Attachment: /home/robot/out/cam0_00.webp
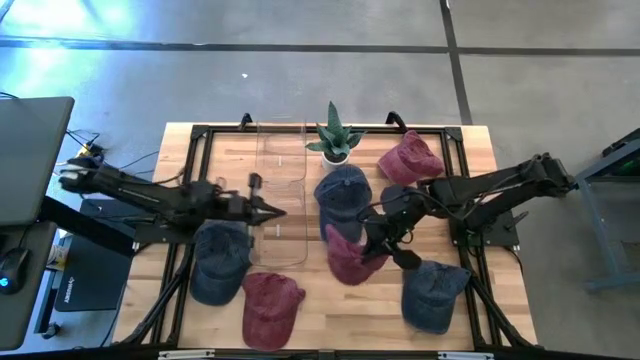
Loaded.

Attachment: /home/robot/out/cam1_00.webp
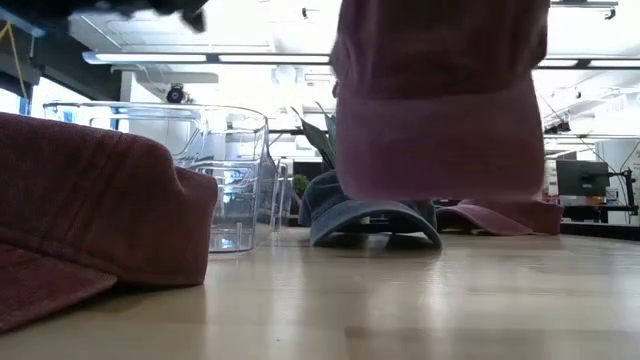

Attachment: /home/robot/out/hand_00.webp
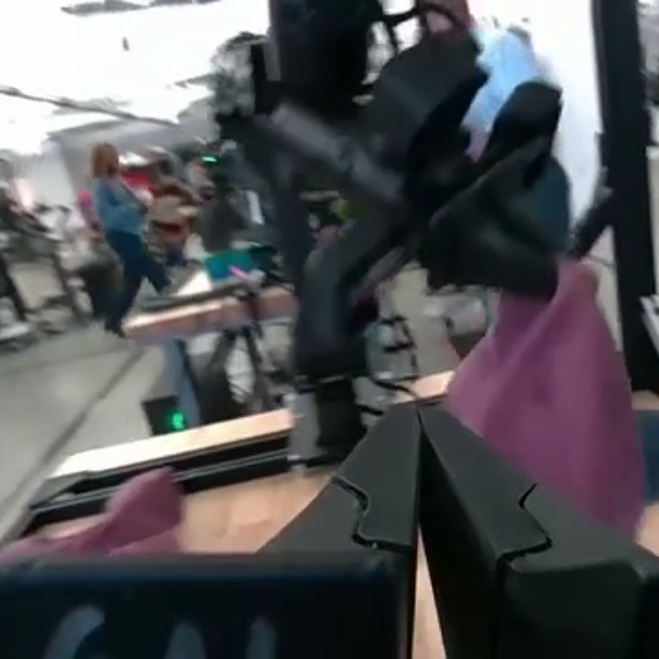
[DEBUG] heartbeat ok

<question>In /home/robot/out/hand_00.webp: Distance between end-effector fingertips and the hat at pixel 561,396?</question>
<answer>0.179 m.</answer>
